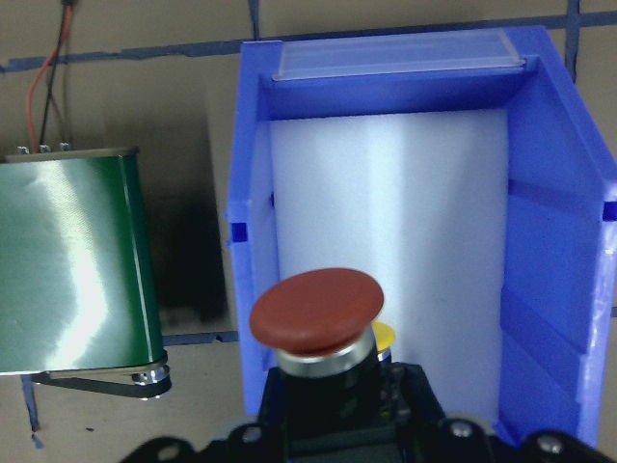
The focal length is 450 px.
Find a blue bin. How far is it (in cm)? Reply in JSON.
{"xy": [562, 173], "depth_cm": 25.8}
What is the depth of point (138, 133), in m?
0.357
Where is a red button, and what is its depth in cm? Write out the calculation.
Position in the image: (318, 311)
Opposite edges: (252, 329), (383, 296)
Size in the image = sqrt((383 - 252)^2 + (329 - 296)^2) = 135 px
Real size ≈ 4.1 cm
Distance = focal length * real size / size in the image = 450 * 4.1 / 135 = 13.7 cm
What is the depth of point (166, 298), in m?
0.386
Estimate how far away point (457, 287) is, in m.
0.345
